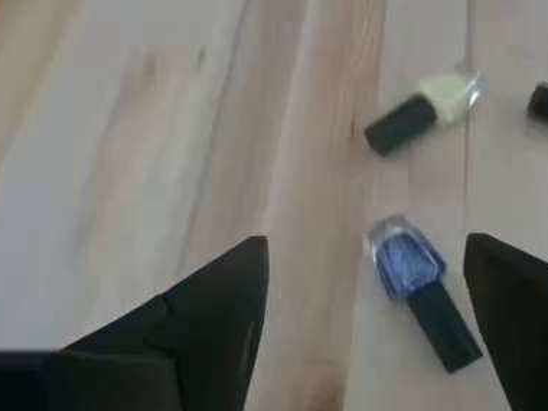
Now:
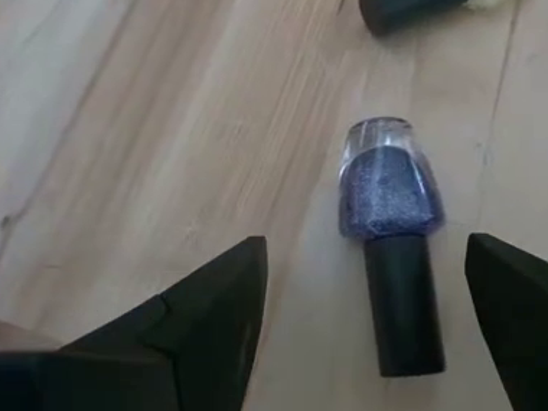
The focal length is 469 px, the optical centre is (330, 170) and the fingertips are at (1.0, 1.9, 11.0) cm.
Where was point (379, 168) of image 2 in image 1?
[398, 250]
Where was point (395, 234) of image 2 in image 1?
[424, 286]
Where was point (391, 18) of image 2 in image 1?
[388, 145]
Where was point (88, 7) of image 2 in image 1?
[179, 158]
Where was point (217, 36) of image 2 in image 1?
[271, 169]
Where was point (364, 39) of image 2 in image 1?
[370, 158]
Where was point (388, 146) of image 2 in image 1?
[402, 234]
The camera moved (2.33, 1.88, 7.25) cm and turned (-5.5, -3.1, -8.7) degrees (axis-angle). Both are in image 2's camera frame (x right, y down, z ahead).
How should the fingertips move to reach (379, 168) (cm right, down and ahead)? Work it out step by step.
Match in image 1: (398, 250)
Lens distortion: small
With the camera's turn undone = (398, 250) rotated by (5.5, 3.1, 8.7) degrees = (414, 216)
Shift in y = 216 − 168 = 48 px
Pixels from centre = 216 − 170 = 46 px
Depth = (focal length × move down − pixels from centre × move ahead) ÷ shift = (469 × 1.88 − 46 × 7.25) ÷ 48 = (881.72 − 333.5) ÷ 48 = 548.22 ÷ 48 = 11.4 cm
Right of the camera = (x − centre x) × depth ÷ focal length = (379 − 330) × 11.4 ÷ 469 = 1.2 cm
Down from the camera = (y − centre y) × depth ÷ focal length = (168 − 170) × 11.4 ÷ 469 = 0.0 cm
Offset = (right, down, depth) − fingertips = (1.2, 0.0, 11.4) − (1.0, 1.9, 11.0) = (0.2, -1.9, 0.4) cm
Between the fingers? maybe
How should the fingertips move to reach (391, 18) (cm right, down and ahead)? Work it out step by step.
Match in image 1: (388, 145)
Lens distortion: small
With the camera's turn undone = (388, 145) rotated by (5.5, 3.1, 8.7) degrees = (421, 110)
Shift in y = 110 − 18 = 92 px
Pixels from centre = 110 − 170 = -60 px
Depth = (focal length × move down − pixels from centre × move ahead) ÷ shift = (469 × 1.88 − (-60) × 7.25) ÷ 92 = (881.72 − (-435)) ÷ 92 = 1316.72 ÷ 92 = 14.3 cm
Right of the camera = (x − centre x) × depth ÷ focal length = (391 − 330) × 14.3 ÷ 469 = 1.9 cm
Down from the camera = (y − centre y) × depth ÷ focal length = (18 − 170) × 14.3 ÷ 469 = -4.6 cm
Offset = (right, down, depth) − fingertips = (1.9, -4.6, 14.3) − (1.0, 1.9, 11.0) = (0.9, -6.5, 3.3) cm
Between the fingers? no
